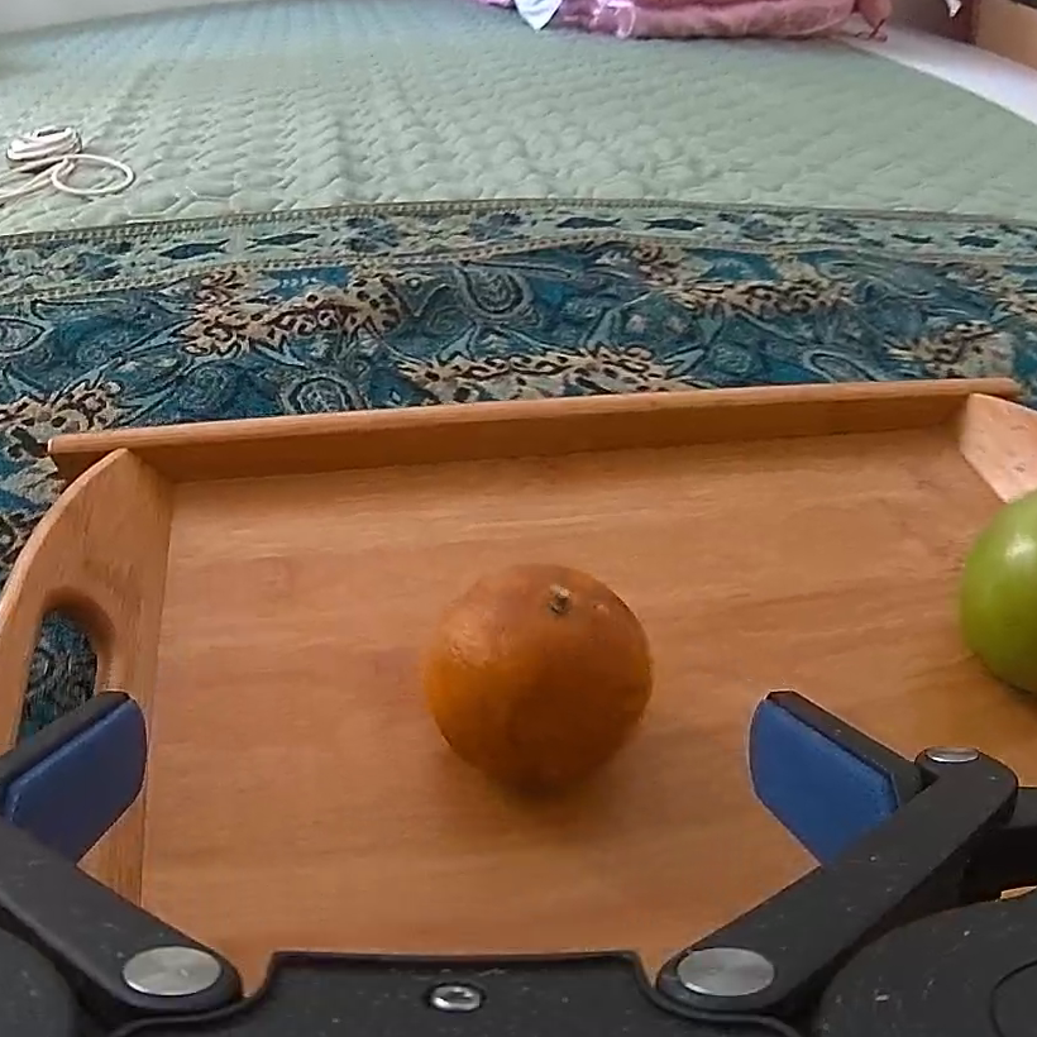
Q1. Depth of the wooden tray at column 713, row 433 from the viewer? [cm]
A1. About 33.6 centimeters

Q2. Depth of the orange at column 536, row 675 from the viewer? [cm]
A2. About 19.8 centimeters

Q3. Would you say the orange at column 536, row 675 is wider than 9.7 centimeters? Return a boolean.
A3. False

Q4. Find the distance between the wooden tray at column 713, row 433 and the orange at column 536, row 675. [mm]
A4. About 168 millimeters

